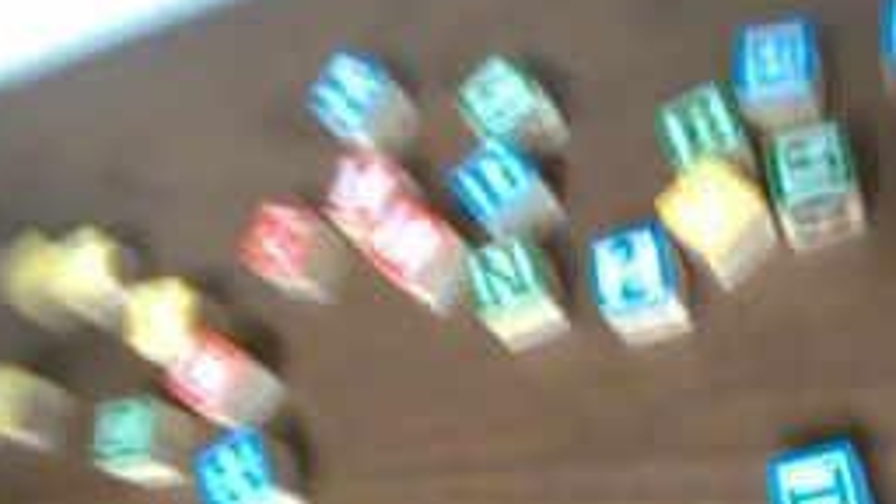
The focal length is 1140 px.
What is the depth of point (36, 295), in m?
0.563
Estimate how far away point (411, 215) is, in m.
0.482
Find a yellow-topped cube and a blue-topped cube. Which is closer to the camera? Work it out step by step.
Yellow-topped cube: at (719, 218), depth ≈ 42.5 cm
Blue-topped cube: at (498, 187), depth ≈ 47.1 cm
Compare the depths: 42.5 < 47.1
Closer to the camera: yellow-topped cube
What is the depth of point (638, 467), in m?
0.436
